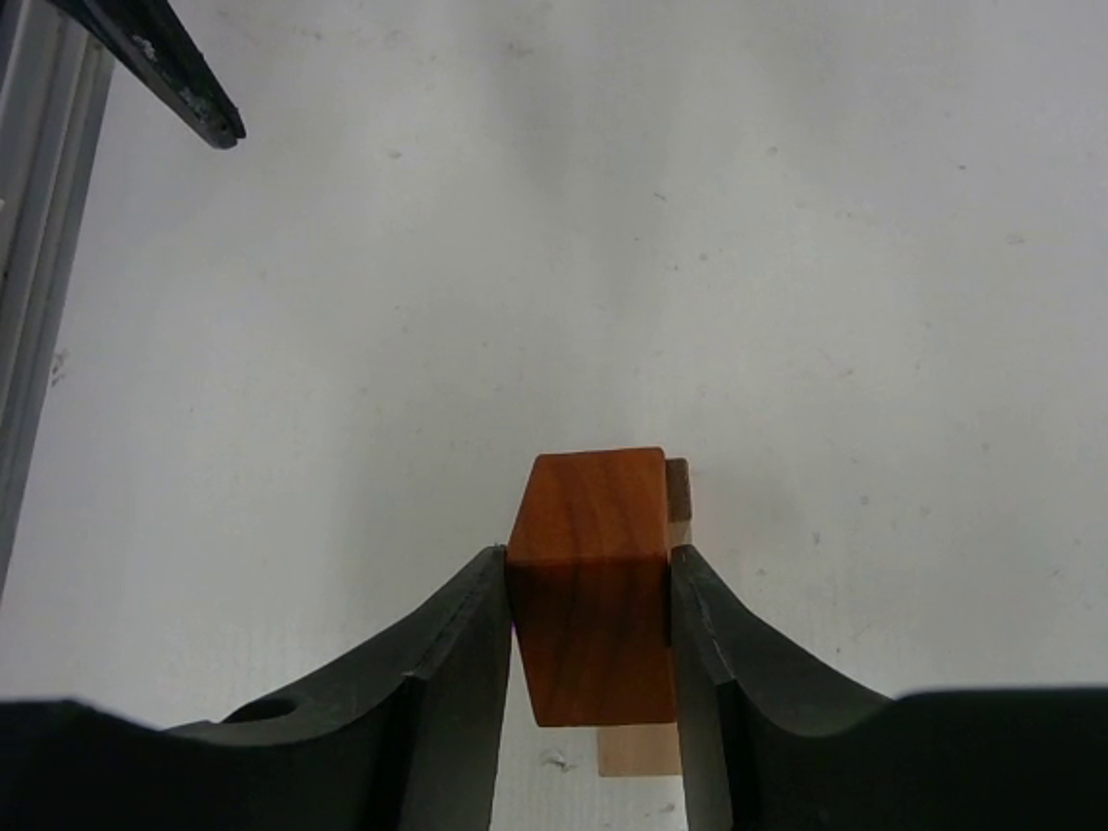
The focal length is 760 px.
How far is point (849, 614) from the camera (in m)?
0.23
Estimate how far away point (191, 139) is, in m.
0.28
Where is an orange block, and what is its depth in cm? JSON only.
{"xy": [587, 547], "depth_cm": 13.8}
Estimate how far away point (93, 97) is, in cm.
29.3
